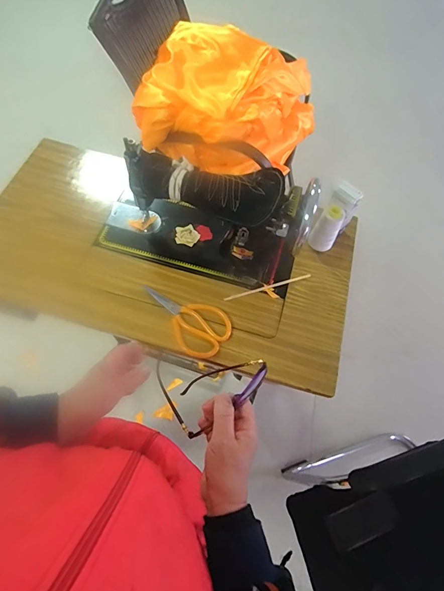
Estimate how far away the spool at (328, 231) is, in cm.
70.6
